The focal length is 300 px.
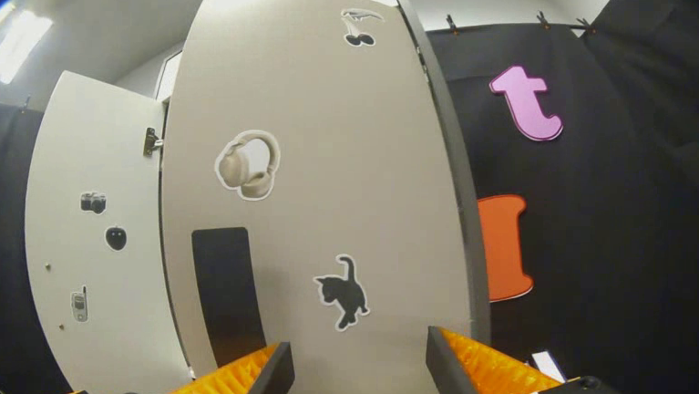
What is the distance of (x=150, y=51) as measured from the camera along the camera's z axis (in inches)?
61.82

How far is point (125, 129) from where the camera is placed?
1.254 ft

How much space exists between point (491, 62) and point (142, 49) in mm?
2318

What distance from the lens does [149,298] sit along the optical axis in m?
0.377

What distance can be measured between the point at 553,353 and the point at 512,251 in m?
0.375

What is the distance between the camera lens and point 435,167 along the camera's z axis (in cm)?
26.8

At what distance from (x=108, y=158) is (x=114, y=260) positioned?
18.5 cm

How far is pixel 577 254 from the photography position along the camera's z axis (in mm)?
561

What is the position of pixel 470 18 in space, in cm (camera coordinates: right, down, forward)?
(42.2, -72.1, 77.8)

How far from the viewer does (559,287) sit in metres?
0.567

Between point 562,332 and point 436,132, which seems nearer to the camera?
point 436,132

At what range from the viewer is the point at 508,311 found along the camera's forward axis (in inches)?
23.80

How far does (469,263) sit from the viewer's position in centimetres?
25.5

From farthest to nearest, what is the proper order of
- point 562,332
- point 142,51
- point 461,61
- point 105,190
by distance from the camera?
point 142,51, point 461,61, point 562,332, point 105,190

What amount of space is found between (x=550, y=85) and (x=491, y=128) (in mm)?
275

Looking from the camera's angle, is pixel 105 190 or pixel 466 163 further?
pixel 105 190

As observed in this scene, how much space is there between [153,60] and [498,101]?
220.1 cm

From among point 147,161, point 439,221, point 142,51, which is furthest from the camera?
point 142,51

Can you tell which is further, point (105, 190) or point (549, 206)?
point (549, 206)

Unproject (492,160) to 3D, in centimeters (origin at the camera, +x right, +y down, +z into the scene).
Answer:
(36.1, -11.1, 66.8)

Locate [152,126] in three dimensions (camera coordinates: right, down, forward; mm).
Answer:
(-372, -159, 447)

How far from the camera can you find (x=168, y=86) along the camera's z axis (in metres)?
0.480

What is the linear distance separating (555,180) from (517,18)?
69.1cm
